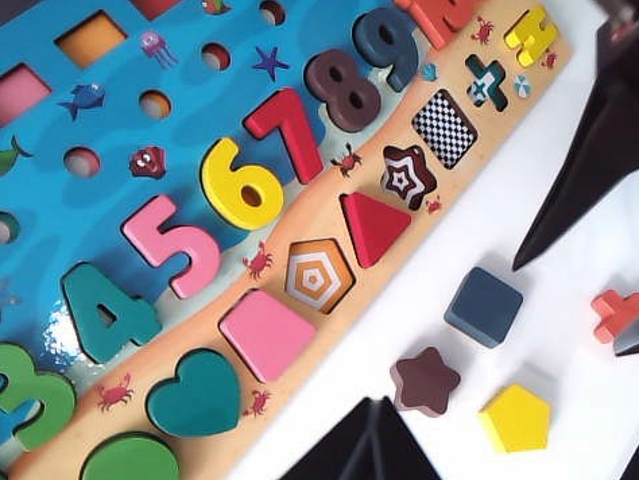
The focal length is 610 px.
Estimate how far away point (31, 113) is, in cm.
23.2
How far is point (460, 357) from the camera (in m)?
0.315
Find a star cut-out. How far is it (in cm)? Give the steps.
Position in the image: (425, 382)
Edges: (413, 358), (439, 416)
Size in the image = √((439 − 413)² + (416 − 358)²) = 64 px
Physical size ≈ 3.0 cm
Depth = focal length × physical size ÷ size in the image = 610 × 3.0 ÷ 64 = 28.6 cm
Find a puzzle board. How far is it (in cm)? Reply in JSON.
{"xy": [143, 213], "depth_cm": 24.4}
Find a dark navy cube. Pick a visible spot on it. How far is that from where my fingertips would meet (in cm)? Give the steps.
Where the fingertips would meet: at (381, 415), depth ≈ 13.7 cm
Dark navy cube: at (484, 305), depth ≈ 31.5 cm
Forward = object depth − fingertip depth = 31.5 − 13.7 = 17.8 cm
Right of the fingertips ≈ 4.6 cm
Down from the fingertips ≈ -3.1 cm
Straight-line distance = √(forward² + right² + down²) = √(17.8² + 4.6² + (-3.1)²) = 18.6 cm
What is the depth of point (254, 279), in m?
0.272
